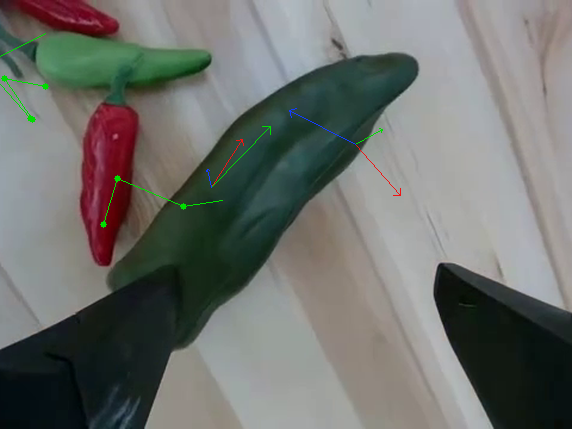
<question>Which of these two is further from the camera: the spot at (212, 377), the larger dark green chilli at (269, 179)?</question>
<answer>The spot at (212, 377)</answer>
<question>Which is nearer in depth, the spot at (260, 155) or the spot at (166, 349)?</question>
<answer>The spot at (166, 349)</answer>
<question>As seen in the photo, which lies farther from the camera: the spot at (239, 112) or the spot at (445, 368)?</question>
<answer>The spot at (445, 368)</answer>
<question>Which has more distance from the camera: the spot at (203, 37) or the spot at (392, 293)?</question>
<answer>The spot at (392, 293)</answer>
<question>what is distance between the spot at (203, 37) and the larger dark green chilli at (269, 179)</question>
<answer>6.1 cm</answer>
